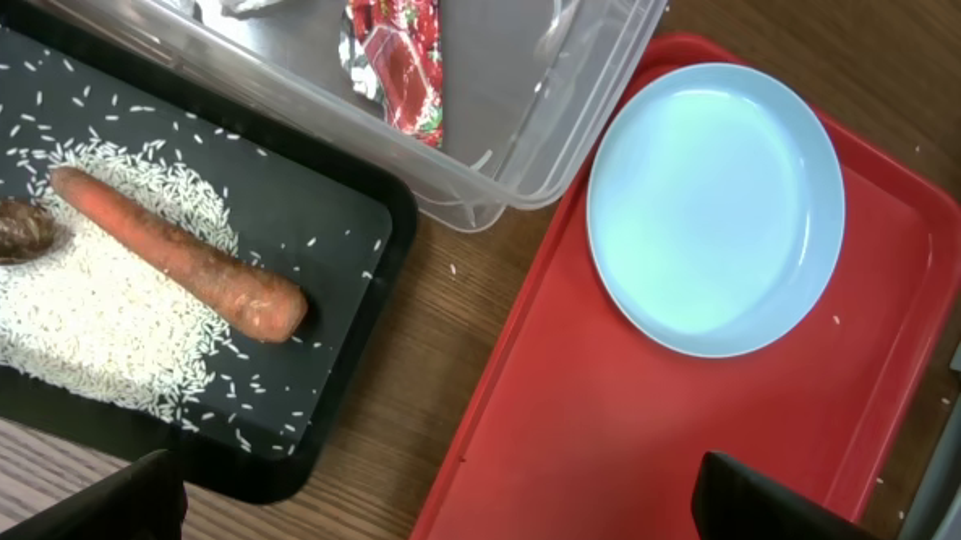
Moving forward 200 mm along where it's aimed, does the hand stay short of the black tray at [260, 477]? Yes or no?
no

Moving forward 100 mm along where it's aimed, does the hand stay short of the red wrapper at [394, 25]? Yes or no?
yes

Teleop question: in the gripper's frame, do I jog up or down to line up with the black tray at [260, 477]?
down

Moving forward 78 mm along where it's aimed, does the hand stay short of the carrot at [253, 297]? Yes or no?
yes

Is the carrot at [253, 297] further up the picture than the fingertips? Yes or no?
yes

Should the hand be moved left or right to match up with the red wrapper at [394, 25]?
left

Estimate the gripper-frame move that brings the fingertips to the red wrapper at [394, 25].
27 mm left, then 78 mm up, then 257 mm forward

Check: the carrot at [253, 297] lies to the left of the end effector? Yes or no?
yes

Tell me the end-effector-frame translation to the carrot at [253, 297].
95 mm left, then 46 mm down, then 166 mm forward

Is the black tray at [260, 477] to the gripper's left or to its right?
left

